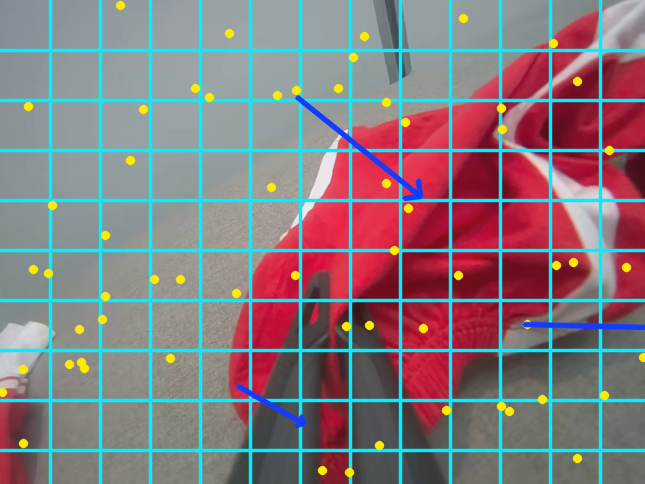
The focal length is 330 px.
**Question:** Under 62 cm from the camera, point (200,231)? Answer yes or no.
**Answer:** yes

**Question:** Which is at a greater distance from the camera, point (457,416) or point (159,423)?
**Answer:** point (159,423)

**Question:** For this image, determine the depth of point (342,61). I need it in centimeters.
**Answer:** 67.4 cm

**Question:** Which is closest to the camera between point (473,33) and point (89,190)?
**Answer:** point (89,190)

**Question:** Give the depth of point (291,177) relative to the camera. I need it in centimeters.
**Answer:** 31.6 cm

